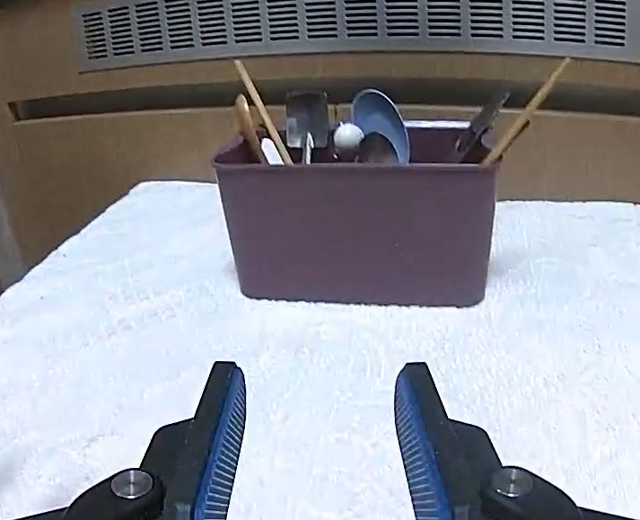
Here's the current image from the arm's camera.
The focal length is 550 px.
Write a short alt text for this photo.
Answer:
Gripper fingers facing a purple container of utensils on a white cloth.
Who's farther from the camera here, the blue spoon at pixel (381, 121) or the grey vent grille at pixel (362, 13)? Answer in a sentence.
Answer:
Depth comparison of the blue spoon at pixel (381, 121) and the grey vent grille at pixel (362, 13): the farther is the grey vent grille.
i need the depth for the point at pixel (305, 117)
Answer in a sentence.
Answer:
The range from the camera to the point at pixel (305, 117) is 0.394 m.
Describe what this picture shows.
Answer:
A purple bin holding various utensils stands on a white cloth in front of a brown panel with a grey vent, with two black and blue gripper fingers in the foreground.
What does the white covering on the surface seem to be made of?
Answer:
It looks like a soft, fluffy fabric, similar to towelling.
